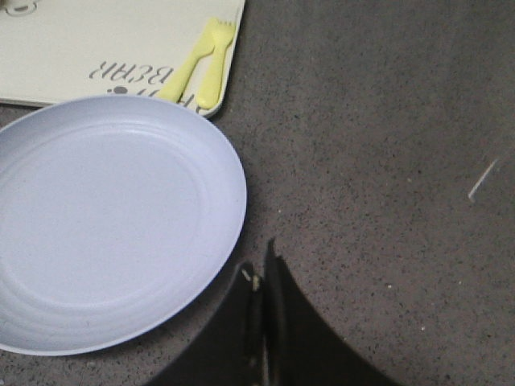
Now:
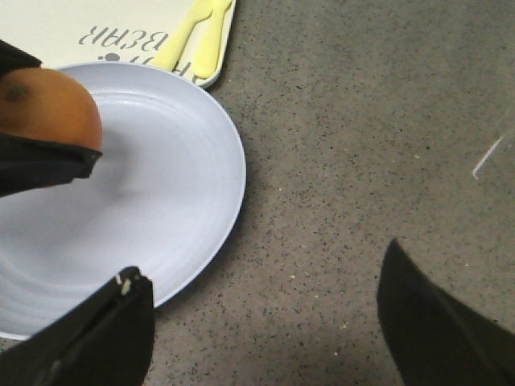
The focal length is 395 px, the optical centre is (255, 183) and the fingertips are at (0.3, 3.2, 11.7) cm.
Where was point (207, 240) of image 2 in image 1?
[210, 260]
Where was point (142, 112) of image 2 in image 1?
[148, 141]
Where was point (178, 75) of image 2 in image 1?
[182, 106]
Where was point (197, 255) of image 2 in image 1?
[199, 274]
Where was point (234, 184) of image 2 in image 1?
[235, 207]
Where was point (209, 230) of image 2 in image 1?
[211, 250]
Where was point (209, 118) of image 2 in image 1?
[212, 145]
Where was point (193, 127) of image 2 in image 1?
[196, 154]
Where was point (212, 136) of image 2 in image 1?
[215, 162]
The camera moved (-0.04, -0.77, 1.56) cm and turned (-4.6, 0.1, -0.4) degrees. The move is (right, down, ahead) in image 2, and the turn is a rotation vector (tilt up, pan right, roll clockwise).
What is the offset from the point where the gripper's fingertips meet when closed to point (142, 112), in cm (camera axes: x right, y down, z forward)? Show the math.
Same point in image 1: (148, 141)
Lens distortion: small
Without the rotation = (148, 141) rotated by (4.6, -0.1, 0.4) degrees = (146, 108)
Parallax in x = 146 - 142 = 4 px, too small to triangulate
Depth by eye ≈ 33.7 cm
Right of the camera = (x - centre x) · depth / focal length = (142 - 255) · 33.7 / 395 = -9.6 cm
Down from the camera = (y - centre y) · depth / focal length = (112 - 183) · 33.7 / 395 = -6.1 cm
Offset = (right, down, depth) - fingertips = (-9.6, -6.1, 33.7) - (0.3, 3.2, 11.7) = (-9.9, -9.3, 22.0) cm
Is that point where the fingertips would close? no
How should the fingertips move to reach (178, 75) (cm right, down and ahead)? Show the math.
Same point in image 1: (182, 106)
Lens distortion: small
Without the rotation = (182, 106) rotated by (4.6, -0.1, 0.4) degrees = (181, 72)
Parallax in x = 181 - 178 = 3 px, too small to triangulate
Depth by eye ≈ 32.8 cm
Right of the camera = (x - centre x) · depth / focal length = (178 - 255) · 32.8 / 395 = -6.4 cm
Down from the camera = (y - centre y) · depth / focal length = (75 - 183) · 32.8 / 395 = -9.0 cm
Offset = (right, down, depth) - fingertips = (-6.4, -9.0, 32.8) - (0.3, 3.2, 11.7) = (-6.7, -12.2, 21.1) cm
Is that point where the fingertips would close? no
